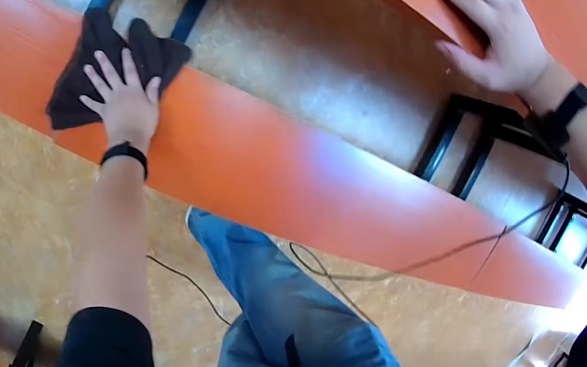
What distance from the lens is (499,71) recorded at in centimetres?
28.2

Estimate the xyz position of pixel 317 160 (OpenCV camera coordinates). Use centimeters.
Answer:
(4.5, -4.2, 67.7)

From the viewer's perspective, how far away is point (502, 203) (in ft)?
4.753

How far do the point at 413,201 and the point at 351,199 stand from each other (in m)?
0.162

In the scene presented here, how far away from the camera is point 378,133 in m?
1.121

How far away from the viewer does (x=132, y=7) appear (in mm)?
801

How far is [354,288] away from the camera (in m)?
1.351

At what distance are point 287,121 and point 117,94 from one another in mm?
301

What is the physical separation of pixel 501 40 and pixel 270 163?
1.533 ft

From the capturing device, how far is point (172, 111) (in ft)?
1.862

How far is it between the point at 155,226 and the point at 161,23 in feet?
1.997

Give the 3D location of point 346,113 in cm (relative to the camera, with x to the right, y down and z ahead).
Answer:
(16.5, -21.0, 107.3)

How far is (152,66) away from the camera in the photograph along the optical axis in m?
0.536

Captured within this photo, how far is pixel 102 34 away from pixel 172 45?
0.412 ft

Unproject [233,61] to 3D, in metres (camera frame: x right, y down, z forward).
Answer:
(-0.164, -0.335, 0.933)

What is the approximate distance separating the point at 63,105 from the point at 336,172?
52.7cm

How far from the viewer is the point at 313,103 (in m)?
1.042

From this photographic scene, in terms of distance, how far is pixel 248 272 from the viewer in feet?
2.445
